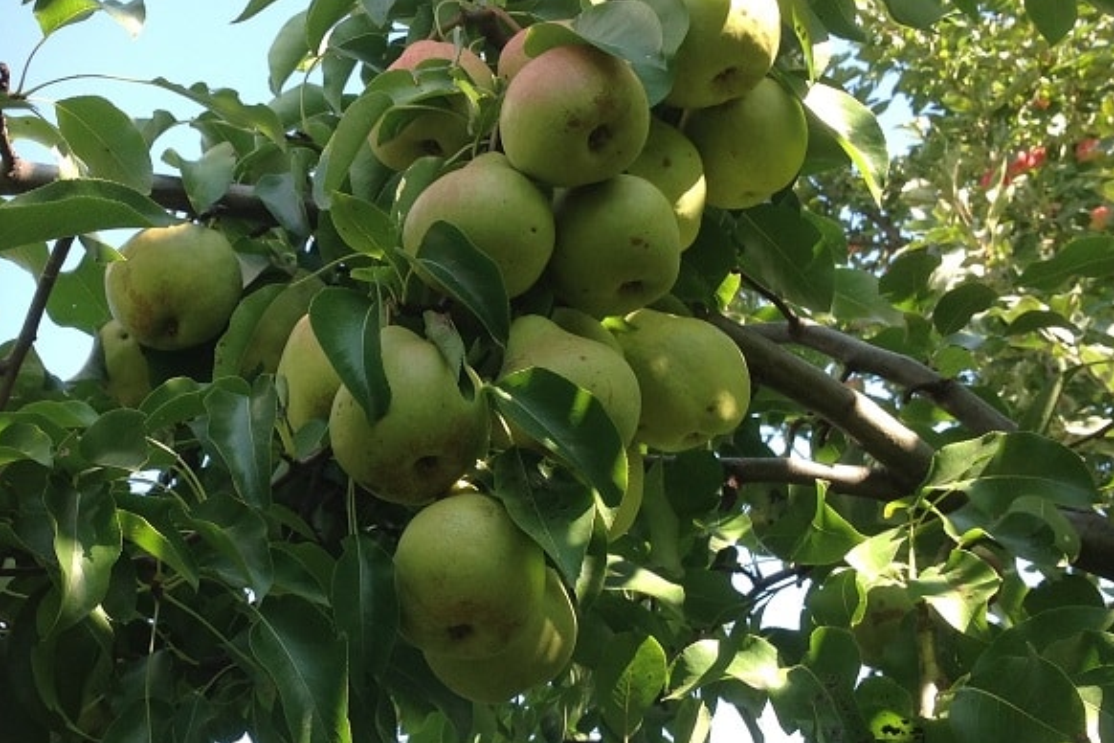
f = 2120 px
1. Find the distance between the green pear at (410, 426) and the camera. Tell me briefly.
Roughly 84.5 centimetres.
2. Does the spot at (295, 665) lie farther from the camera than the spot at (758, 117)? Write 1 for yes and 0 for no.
0
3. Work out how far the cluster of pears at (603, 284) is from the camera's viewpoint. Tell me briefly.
It's roughly 91.9 centimetres from the lens.
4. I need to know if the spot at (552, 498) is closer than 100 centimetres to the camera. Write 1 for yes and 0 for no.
1
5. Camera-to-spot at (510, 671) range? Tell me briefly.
I'd say 89.5 centimetres.
